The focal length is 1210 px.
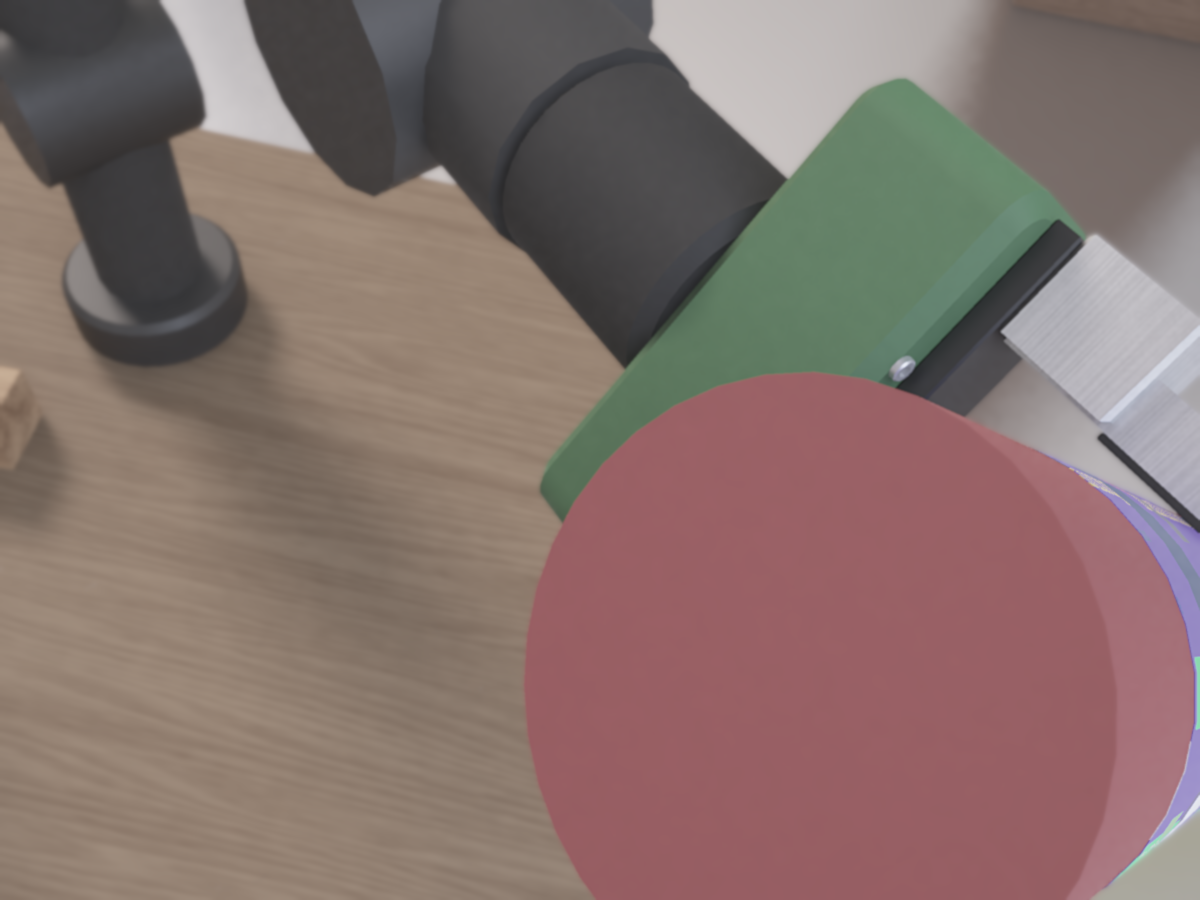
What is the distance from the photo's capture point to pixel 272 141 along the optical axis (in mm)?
1894

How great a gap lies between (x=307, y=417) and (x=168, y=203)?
132mm

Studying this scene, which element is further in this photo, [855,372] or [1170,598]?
[855,372]

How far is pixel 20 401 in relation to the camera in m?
0.63

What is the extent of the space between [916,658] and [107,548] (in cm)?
57.4

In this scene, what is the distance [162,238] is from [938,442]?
0.59m

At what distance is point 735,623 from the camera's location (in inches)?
4.60

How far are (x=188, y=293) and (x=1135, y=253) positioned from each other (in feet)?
5.39

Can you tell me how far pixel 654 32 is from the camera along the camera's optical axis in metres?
2.13

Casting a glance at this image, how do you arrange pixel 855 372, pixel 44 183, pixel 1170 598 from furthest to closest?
pixel 44 183, pixel 855 372, pixel 1170 598

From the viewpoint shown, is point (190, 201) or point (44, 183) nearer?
point (44, 183)

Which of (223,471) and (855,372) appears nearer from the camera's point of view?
(855,372)

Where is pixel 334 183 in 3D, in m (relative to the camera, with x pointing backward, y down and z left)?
(-0.770, -0.170, 0.169)

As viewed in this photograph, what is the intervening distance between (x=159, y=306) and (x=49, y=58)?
15.6 cm

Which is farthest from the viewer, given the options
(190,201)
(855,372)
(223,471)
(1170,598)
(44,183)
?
(190,201)

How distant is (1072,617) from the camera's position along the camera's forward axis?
0.327 ft

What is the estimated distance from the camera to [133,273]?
63.9 cm

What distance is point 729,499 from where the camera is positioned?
11.9 cm

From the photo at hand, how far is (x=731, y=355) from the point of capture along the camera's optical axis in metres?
0.23

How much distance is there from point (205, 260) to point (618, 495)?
0.61 metres

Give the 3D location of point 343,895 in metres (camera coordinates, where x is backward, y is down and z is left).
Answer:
(-0.521, 0.192, 0.111)

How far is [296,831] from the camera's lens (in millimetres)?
535

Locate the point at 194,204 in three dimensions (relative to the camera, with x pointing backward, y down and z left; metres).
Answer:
(-0.750, -0.153, 0.252)
